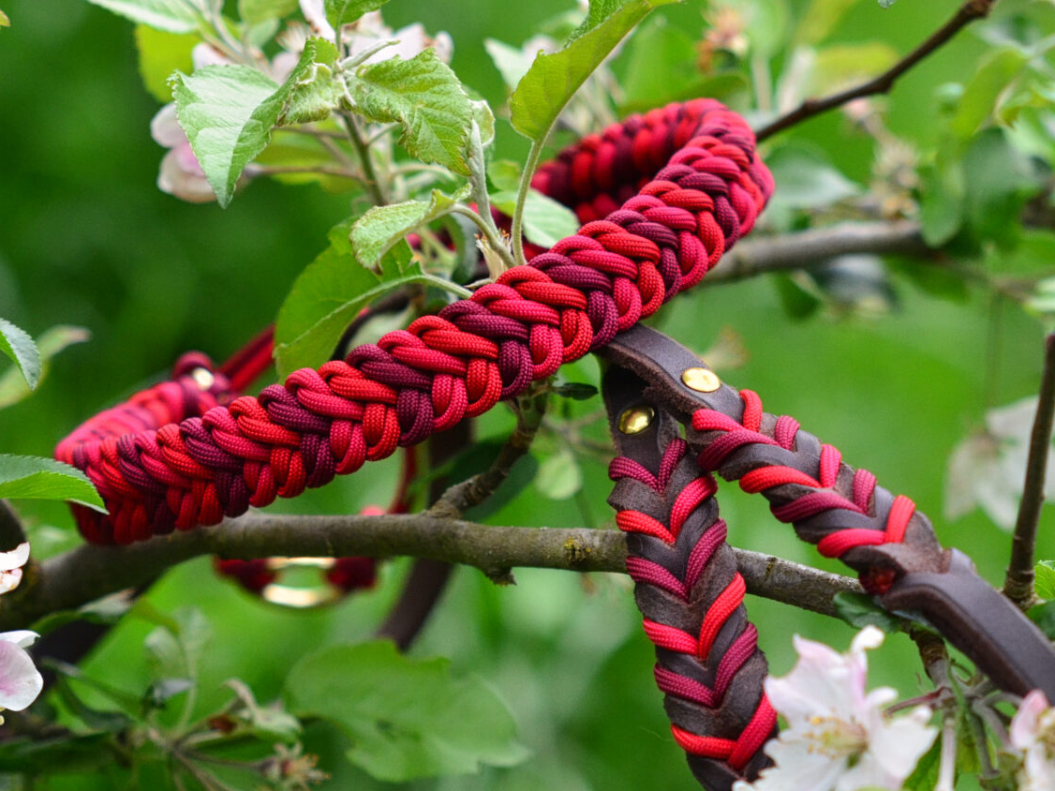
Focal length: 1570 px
the spot at pixel column 844, row 726 depth from viewpoint ... 27 cm
estimated depth of the green leaf at column 405, row 711 ... 41 cm
d(the green leaf at column 405, row 711, the spot at pixel column 928, row 582) ... 18 cm
spatial distance the spot at pixel column 909, row 574 to the woven cord loop at column 453, row 342 ... 10 cm
the spot at pixel column 994, row 188 → the spot at pixel column 844, row 726 length ... 25 cm
the woven cord loop at column 453, row 342 depth (from camera) ... 31 cm
camera-to-spot at pixel column 909, row 574 distance ... 28 cm
depth of the spot at pixel column 994, row 188 ... 48 cm
